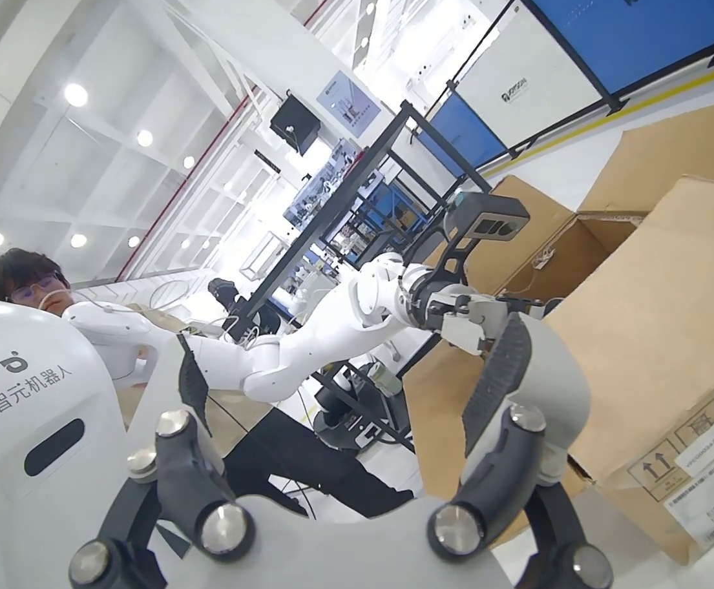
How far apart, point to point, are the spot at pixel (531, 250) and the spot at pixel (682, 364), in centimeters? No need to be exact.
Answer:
30
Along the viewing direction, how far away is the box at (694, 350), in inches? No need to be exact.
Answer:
8
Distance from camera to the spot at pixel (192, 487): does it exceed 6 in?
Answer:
Nope
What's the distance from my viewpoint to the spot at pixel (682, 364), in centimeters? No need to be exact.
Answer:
19
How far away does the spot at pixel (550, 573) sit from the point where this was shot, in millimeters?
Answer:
63
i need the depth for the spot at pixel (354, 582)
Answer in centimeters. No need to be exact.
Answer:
5
